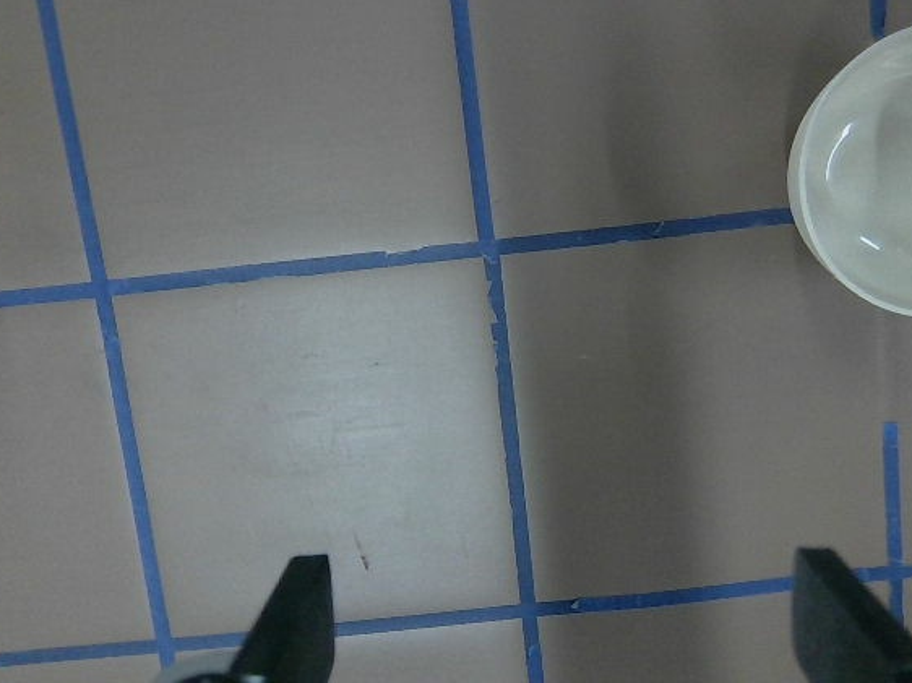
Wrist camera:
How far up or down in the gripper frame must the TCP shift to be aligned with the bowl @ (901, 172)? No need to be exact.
up 10cm
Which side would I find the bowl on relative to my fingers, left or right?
right
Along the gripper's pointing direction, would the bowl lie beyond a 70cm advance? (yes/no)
no
